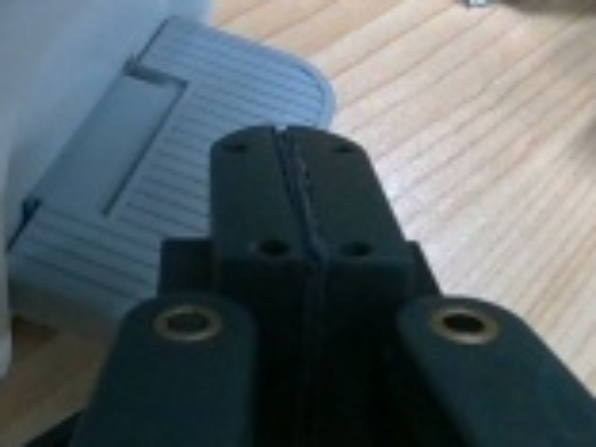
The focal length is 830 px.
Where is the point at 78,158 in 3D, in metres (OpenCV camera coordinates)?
(-0.035, -0.010, 0.131)

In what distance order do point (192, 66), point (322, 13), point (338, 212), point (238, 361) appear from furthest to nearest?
point (322, 13) → point (192, 66) → point (338, 212) → point (238, 361)

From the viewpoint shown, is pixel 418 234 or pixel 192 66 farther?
pixel 418 234

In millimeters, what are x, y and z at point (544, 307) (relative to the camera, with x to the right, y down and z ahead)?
(50, 17, 176)

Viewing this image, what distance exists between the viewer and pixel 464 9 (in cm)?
23.2

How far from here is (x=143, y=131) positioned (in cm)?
13.7

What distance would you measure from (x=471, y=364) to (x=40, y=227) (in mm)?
76

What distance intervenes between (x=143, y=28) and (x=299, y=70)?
0.03 metres

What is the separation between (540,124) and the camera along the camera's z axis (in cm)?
20.9

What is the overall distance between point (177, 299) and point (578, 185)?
0.14 metres

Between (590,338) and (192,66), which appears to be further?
(590,338)

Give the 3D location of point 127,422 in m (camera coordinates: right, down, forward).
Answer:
(-0.013, 0.015, 0.063)

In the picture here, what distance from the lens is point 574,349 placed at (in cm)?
17.2

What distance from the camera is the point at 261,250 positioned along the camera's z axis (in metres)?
0.09

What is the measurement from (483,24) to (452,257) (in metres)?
0.08

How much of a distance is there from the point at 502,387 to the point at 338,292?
0.02 metres

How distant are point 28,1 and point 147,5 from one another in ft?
0.21

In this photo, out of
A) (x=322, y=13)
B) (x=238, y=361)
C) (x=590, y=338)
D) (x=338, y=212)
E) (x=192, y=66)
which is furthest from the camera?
(x=322, y=13)

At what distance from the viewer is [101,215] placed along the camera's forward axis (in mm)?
124

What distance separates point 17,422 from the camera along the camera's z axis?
0.14 meters

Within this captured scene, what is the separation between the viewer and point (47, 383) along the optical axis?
0.14 metres

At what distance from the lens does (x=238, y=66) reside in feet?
0.51

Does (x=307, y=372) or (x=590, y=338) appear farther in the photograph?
(x=590, y=338)
